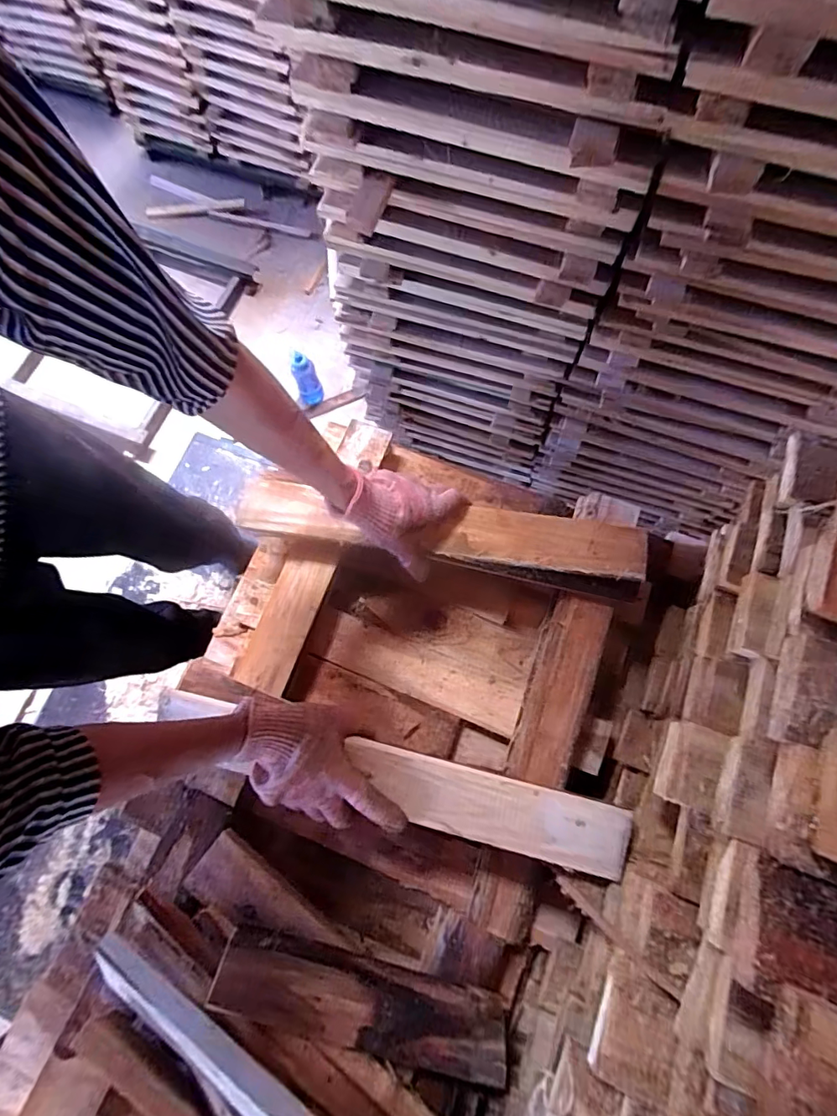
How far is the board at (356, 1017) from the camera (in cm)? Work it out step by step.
Edge pixels: (218, 964), (507, 1052)
Actual size: about 28.0 cm
Size in the image = sqrt((507 - 218)^2 + (1052 - 964)^2) = 302 px
Focal length: about 480 px
Depth = focal length * actual size / size in the image = 480 * 28.0 / 302 = 44.5 cm
